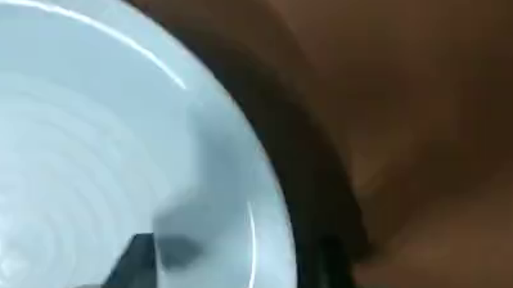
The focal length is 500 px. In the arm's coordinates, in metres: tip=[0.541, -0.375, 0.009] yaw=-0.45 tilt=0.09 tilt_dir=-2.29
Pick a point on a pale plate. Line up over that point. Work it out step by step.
Pale plate: at (37, 126)
Where the gripper would land: (240, 248)
Gap right in the picture ≈ -0.063 m
Gap up in the picture ≈ 0.040 m
Picture right, in the arm's axes = (cos(yaw), sin(yaw)) = (cos(-0.45), sin(-0.45)) = (0.900, -0.435)
Picture up, in the arm's axes = (-sin(yaw), cos(yaw)) = (0.435, 0.900)
Move = gap right × picture right + gap up × picture up = -0.063 × (0.900, -0.435) + 0.040 × (0.435, 0.900) = (-0.039, 0.063) m
Goal = tip + move = (0.541, -0.375) + (-0.039, 0.063) = (0.502, -0.312) m
Length of the move = √((-0.039)² + 0.063²) = 0.074 m
Already lined up (within 0.02 m)? 0.074 ≥ 0.02, so no
